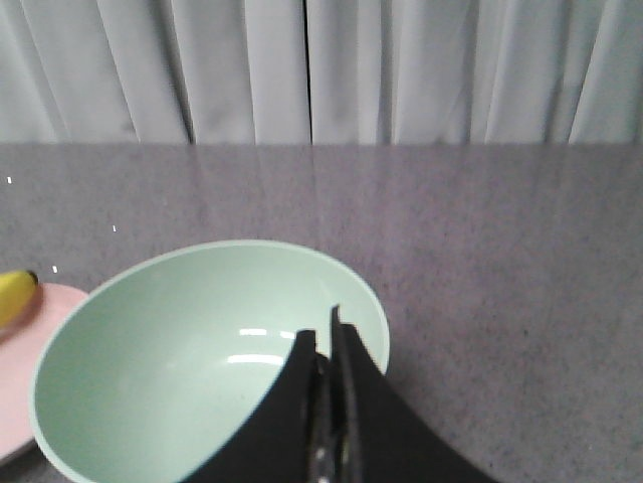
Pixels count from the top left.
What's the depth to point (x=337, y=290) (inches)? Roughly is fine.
14 inches
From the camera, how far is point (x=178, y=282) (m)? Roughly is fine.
0.36 metres
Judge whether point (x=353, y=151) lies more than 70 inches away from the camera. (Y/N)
N
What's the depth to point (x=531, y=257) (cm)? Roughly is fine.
50 centimetres
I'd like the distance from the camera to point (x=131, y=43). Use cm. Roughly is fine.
71 centimetres
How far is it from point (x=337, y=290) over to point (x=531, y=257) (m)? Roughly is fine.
0.26 metres
